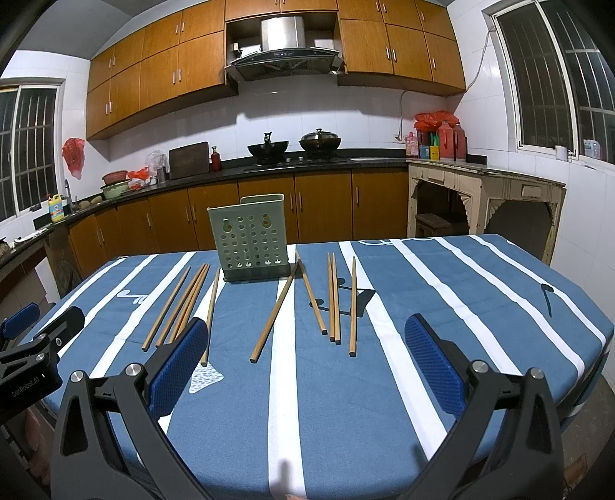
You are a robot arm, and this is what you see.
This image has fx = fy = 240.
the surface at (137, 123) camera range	165.7 cm
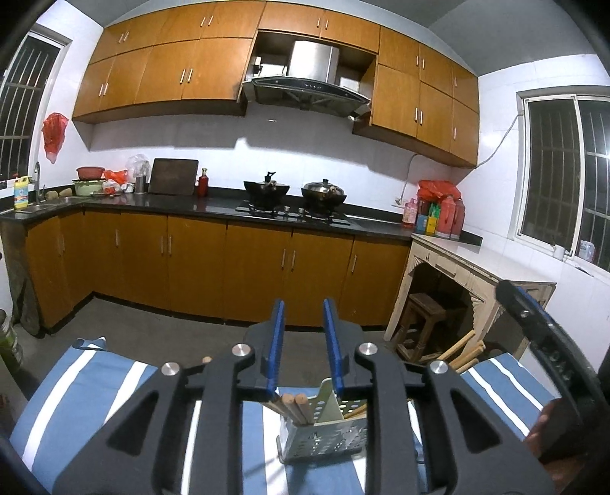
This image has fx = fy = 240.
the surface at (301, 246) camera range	135.8 cm
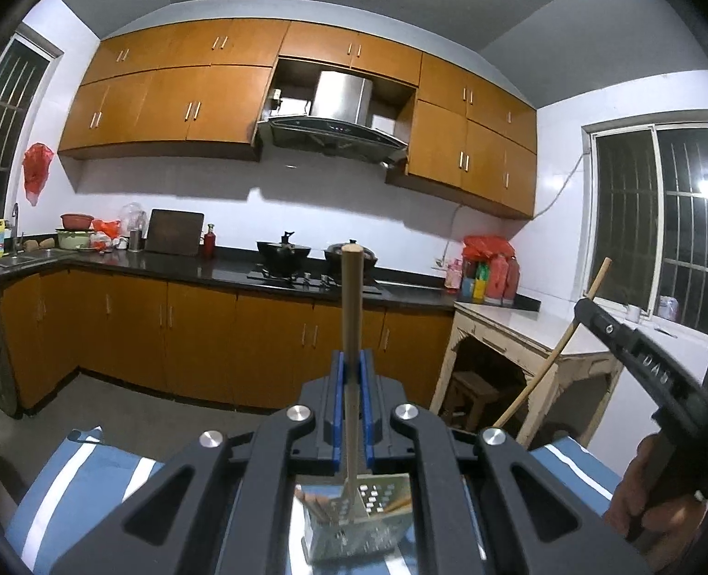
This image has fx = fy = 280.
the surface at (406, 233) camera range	198.6 cm
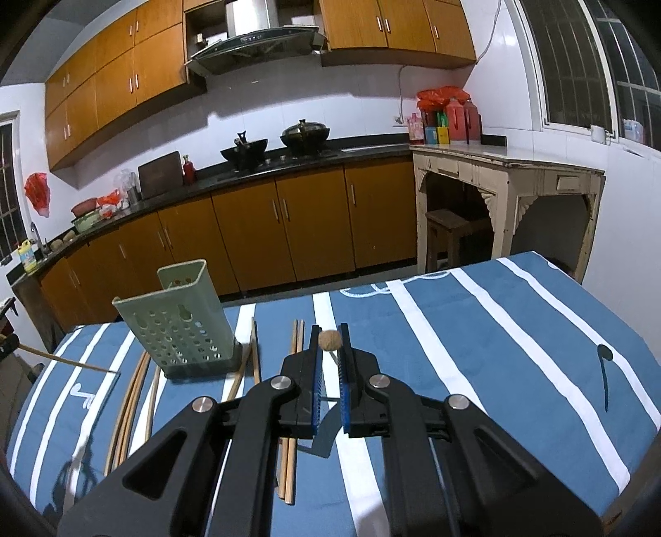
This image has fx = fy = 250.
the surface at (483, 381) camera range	23.3 cm
